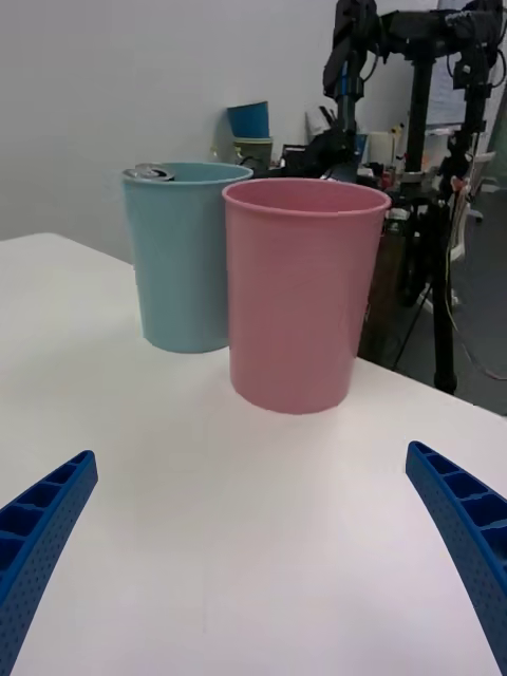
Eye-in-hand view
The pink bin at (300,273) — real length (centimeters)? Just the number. 26.2
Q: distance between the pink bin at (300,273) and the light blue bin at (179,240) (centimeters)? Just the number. 17.4
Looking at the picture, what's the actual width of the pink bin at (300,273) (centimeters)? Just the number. 14.0
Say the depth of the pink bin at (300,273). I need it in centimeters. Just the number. 37.1
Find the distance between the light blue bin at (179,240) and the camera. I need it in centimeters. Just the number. 47.7
